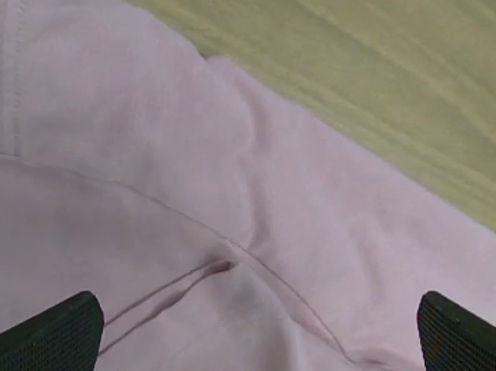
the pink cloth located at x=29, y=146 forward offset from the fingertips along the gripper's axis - 2.7 in
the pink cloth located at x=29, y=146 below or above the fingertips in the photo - above
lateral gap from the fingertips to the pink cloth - left by 3.2 in
